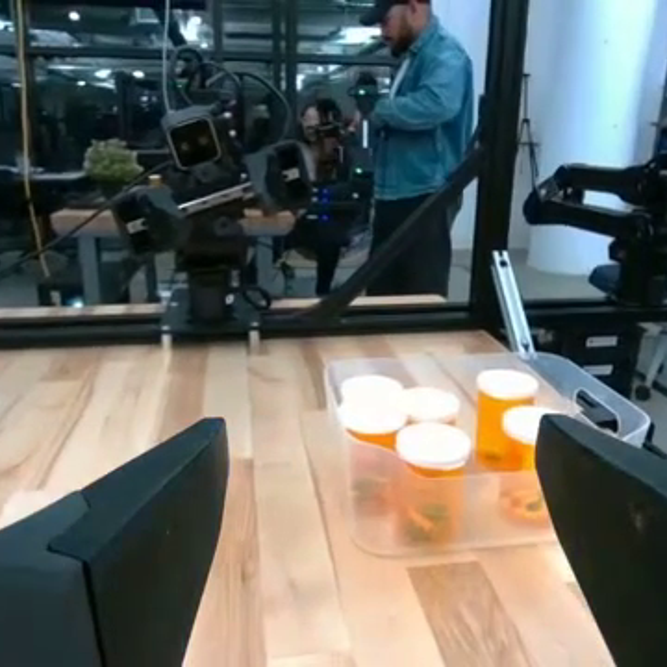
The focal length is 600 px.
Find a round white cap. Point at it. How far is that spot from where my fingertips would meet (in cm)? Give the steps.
Where the fingertips would meet: pixel (390, 444), depth ≈ 11.0 cm
Round white cap: pixel (430, 404), depth ≈ 42.4 cm
Ahead = object depth − fingertip depth = 42.4 − 11.0 = 31.4 cm
Right of the fingertips ≈ 5.8 cm
Down from the fingertips ≈ 2.7 cm
Straight-line distance = √(ahead² + right² + down²) = √(31.4² + 5.8² + 2.7²) = 32.0 cm
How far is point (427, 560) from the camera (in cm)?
37.7
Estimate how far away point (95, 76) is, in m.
3.913
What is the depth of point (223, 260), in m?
0.735
